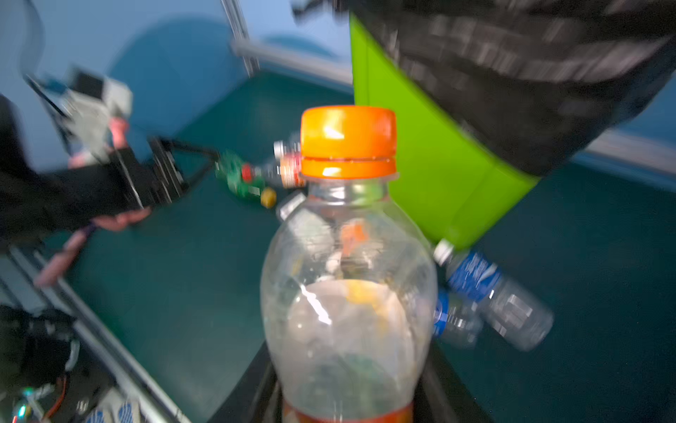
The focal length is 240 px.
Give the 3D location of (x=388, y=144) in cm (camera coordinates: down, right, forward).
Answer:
(-1.4, 1.5, 7.1)

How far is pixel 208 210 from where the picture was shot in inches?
20.13

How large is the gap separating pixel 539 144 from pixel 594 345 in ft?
1.10

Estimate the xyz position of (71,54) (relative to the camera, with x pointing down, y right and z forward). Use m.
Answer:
(-0.258, -0.533, 0.468)

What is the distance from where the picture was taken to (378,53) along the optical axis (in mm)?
254

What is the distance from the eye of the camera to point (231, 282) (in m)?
0.42

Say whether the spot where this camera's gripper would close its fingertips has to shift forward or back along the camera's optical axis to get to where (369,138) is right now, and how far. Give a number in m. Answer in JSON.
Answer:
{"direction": "back", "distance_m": 0.027}

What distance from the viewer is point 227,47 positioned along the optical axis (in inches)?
28.42

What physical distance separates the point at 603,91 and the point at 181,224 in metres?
0.62

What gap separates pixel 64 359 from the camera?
333 millimetres

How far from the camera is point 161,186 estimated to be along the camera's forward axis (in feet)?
0.83

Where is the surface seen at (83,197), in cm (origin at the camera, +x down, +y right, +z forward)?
(0.3, -23.6, 21.8)

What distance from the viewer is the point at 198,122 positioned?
0.69 meters

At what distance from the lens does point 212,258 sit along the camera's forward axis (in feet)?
1.49

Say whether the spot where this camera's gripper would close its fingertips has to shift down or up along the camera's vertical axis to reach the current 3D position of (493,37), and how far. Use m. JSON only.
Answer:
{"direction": "up", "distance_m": 0.154}

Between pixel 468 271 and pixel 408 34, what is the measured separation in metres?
0.30

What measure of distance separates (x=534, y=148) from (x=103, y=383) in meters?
0.61

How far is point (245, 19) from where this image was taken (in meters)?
0.71

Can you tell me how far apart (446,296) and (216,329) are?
1.186ft

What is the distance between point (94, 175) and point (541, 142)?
1.324 feet

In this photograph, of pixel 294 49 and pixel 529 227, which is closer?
pixel 529 227

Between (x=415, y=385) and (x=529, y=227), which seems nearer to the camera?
(x=415, y=385)

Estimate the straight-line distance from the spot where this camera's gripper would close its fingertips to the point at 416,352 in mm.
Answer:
41

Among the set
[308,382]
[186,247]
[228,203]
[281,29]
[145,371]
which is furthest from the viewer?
[281,29]

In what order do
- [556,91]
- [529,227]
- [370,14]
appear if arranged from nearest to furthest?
[556,91] → [370,14] → [529,227]

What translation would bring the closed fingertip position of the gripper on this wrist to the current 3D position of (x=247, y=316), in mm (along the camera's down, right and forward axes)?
(137, -152, 297)

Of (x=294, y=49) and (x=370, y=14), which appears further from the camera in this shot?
(x=294, y=49)
